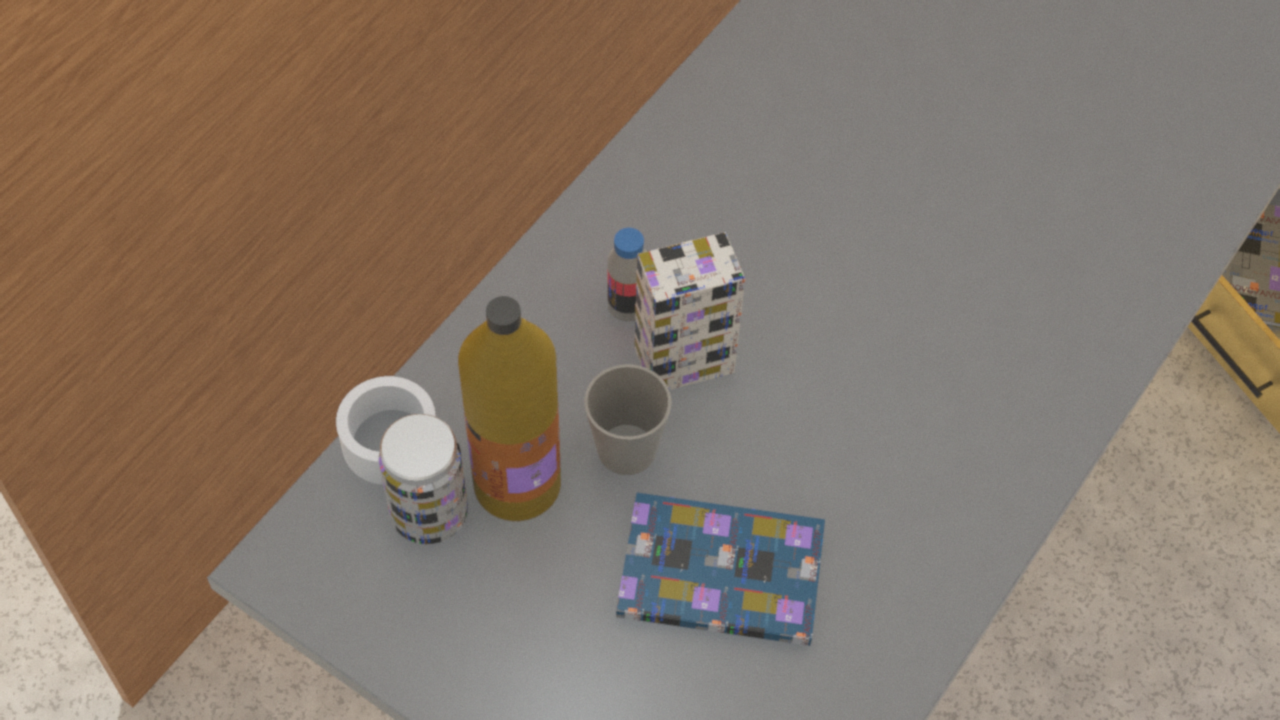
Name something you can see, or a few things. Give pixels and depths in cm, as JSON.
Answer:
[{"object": "jar", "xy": [423, 479], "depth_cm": 170.3}, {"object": "cup", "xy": [627, 414], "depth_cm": 187.2}]

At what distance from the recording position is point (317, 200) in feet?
7.444

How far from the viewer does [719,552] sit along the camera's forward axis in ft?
5.896

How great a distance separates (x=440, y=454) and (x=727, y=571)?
302 millimetres

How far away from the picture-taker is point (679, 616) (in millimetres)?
1761

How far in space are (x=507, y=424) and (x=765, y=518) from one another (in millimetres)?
302

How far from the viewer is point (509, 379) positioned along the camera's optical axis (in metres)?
1.621

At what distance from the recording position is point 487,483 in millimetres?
1778

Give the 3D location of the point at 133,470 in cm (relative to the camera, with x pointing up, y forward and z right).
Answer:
(-13.3, 223.0, -61.0)

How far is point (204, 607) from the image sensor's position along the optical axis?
102.07 inches

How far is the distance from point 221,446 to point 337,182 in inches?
15.10

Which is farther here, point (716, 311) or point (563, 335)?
point (563, 335)

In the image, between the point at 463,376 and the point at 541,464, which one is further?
the point at 541,464

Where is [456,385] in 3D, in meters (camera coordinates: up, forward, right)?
(-0.026, 1.911, -0.189)

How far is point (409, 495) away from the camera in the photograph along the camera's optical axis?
172.3 cm

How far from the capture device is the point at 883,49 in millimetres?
2163

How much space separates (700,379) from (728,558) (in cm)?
21.1

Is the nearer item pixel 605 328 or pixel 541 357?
pixel 541 357
